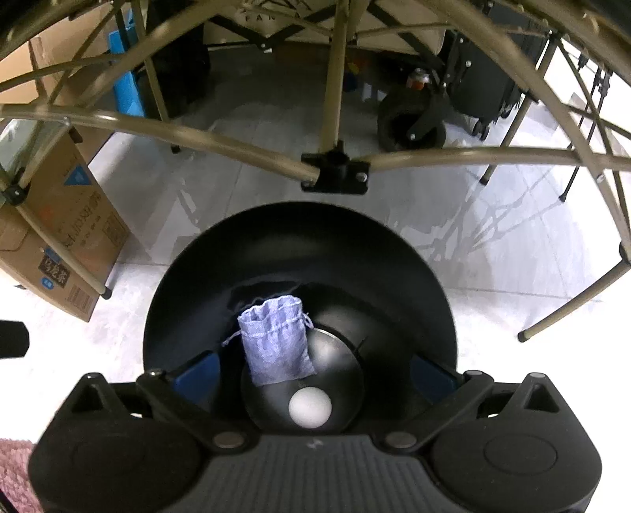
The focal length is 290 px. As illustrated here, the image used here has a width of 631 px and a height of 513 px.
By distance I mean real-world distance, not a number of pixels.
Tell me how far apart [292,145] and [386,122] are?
235mm

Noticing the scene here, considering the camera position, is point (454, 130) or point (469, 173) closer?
point (469, 173)

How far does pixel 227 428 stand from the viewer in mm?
58

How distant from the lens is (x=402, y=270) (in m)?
0.232

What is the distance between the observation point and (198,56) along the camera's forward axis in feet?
1.548

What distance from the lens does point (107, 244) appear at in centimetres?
46.3

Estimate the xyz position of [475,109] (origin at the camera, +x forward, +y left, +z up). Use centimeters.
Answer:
(65.7, -46.3, 51.6)

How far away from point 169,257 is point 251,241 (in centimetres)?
35.1

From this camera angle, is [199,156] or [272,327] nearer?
[272,327]

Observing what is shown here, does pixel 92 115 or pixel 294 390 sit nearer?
pixel 92 115

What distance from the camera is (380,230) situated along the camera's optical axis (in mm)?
225

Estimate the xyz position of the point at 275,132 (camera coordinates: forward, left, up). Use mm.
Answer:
(689, 109, 398)

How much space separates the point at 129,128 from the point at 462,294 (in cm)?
55.2

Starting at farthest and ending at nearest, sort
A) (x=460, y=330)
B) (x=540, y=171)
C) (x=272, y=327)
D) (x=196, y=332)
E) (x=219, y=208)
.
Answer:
(x=540, y=171), (x=219, y=208), (x=460, y=330), (x=272, y=327), (x=196, y=332)

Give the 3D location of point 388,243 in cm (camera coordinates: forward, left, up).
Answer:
(22.7, -5.7, 3.3)

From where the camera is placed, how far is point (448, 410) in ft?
0.216

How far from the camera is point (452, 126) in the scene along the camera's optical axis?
2.523ft

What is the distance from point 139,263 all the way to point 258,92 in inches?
26.62

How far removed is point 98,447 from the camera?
0.042 meters

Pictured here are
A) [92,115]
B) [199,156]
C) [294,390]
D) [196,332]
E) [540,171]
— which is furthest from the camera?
[540,171]

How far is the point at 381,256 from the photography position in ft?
0.788

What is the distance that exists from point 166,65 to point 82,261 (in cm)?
45.0

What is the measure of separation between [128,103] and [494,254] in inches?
44.94
